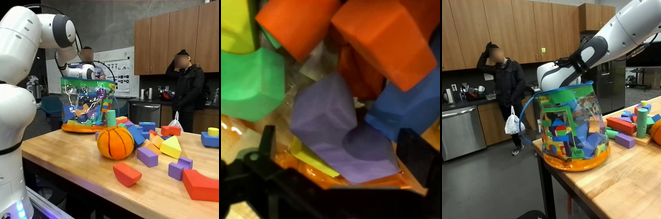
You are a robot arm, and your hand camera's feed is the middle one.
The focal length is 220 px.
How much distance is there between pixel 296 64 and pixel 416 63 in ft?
0.258

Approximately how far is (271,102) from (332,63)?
55mm

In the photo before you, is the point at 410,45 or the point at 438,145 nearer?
the point at 410,45

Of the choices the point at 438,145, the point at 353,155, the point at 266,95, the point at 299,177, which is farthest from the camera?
the point at 438,145

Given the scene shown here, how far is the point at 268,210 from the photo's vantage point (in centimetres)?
9.7

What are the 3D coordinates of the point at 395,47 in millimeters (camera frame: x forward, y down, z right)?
(105, -28, 28)

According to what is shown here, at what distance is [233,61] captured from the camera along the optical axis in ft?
0.433

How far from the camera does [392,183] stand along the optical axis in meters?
0.183

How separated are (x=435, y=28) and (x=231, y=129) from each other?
158 mm

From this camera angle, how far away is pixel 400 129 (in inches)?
6.23

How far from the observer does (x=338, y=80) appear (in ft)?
0.443

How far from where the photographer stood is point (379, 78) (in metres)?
0.143

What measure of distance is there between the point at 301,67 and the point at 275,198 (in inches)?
3.76

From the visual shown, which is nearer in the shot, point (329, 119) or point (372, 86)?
point (329, 119)

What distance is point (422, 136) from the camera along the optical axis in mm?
169

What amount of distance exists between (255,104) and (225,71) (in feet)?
0.090

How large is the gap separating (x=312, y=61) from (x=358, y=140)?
2.47 inches

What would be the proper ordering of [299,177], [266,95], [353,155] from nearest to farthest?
[299,177] → [266,95] → [353,155]

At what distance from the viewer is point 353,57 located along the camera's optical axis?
138mm

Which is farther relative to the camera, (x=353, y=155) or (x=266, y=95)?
(x=353, y=155)

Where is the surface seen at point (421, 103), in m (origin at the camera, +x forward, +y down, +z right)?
(0.146, -0.004, 0.054)

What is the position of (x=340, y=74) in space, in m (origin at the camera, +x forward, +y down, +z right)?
(0.140, -0.021, 0.006)

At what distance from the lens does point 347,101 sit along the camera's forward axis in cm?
13.2
